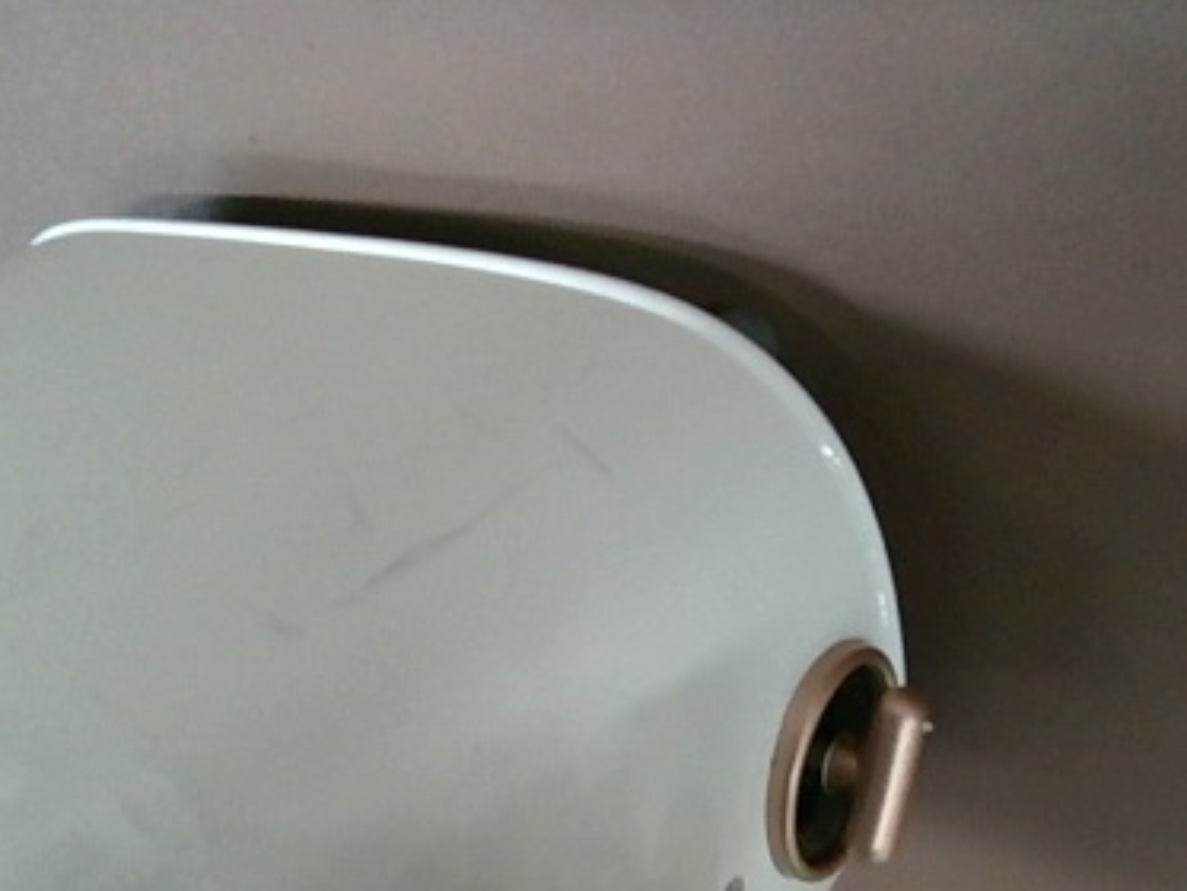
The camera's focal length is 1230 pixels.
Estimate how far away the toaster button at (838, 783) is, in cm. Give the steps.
True size ≈ 3.8 cm
Edge pixels: (811, 880), (877, 651)
Size in the image = √((877 - 811)² + (880 - 651)²) = 238 px
Depth = focal length × true size / size in the image = 1230 × 3.8 / 238 = 19.6 cm
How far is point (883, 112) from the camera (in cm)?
17.3
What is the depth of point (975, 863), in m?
0.263
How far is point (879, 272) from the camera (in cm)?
18.8
